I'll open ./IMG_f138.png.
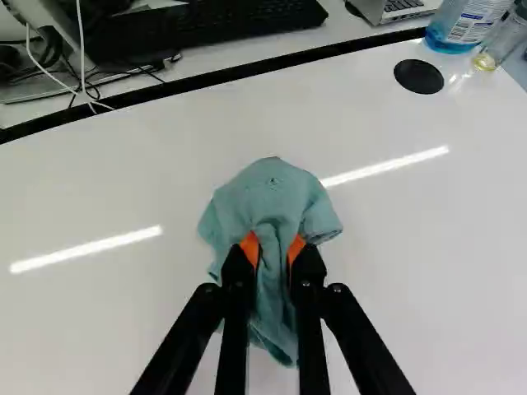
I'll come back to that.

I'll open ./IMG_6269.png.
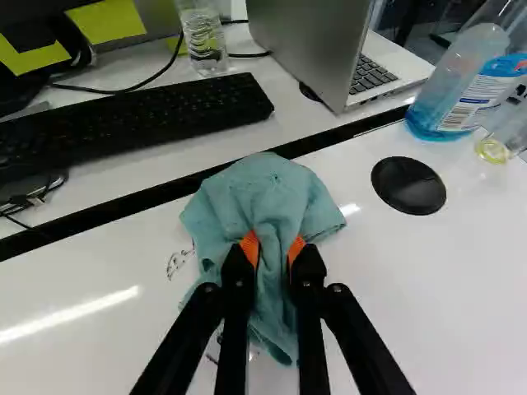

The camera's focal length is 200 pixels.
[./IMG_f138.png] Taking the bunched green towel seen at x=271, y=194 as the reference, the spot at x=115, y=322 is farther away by 3 in.
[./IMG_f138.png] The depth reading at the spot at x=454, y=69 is 14 in.
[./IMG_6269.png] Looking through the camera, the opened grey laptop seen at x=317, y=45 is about 10 in away.
